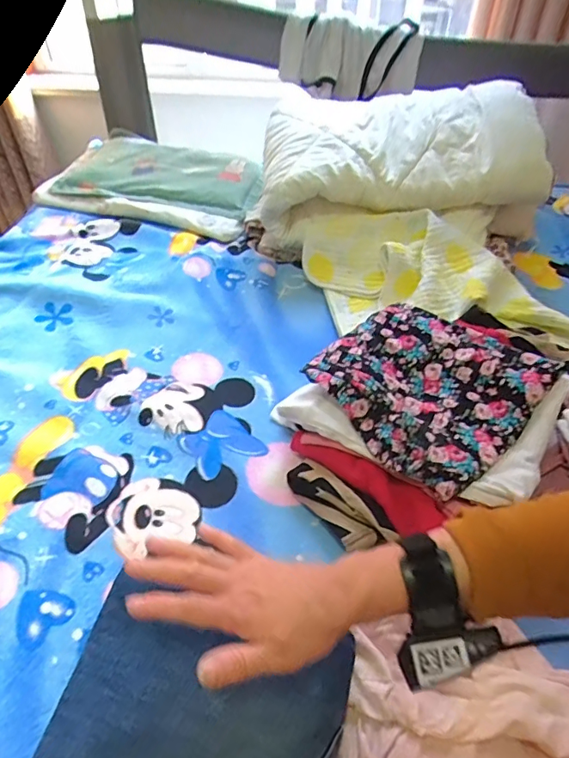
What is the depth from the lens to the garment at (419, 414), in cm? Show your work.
Edges: (374, 313), (510, 449)
Actual span across the line of sight ≈ 23.3 cm
Span in the image = √((510 − 374)² + (449 − 313)²) = 192 px
Focal length ≈ 480 px
Distance = focal length × actual span / span in the image = 480 × 23.3 / 192 = 58.2 cm
